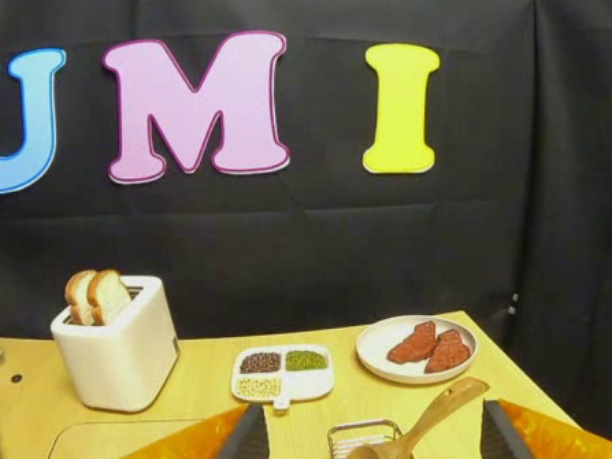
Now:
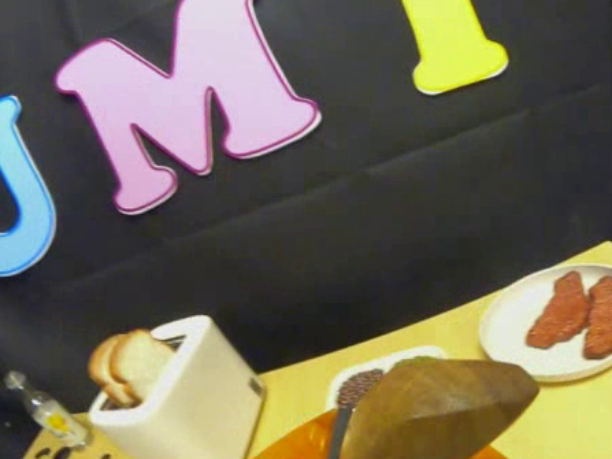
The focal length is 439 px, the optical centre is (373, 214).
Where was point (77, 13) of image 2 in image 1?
[145, 9]
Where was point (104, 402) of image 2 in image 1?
[67, 317]
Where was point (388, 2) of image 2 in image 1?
[368, 93]
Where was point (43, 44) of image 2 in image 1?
[107, 21]
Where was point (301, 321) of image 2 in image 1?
[206, 313]
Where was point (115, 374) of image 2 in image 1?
[91, 297]
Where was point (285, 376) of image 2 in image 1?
[195, 345]
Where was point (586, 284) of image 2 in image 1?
[438, 331]
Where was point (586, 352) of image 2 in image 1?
[426, 369]
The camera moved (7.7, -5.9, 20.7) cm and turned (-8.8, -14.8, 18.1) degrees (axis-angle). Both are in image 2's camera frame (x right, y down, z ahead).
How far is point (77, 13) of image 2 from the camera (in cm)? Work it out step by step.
Match in image 1: (145, 9)
Lens distortion: too large to triangulate
Estimated depth: about 51.3 cm
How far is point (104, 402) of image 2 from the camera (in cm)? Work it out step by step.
Match in image 1: (67, 317)
Lens distortion: too large to triangulate
Estimated depth: about 39.2 cm
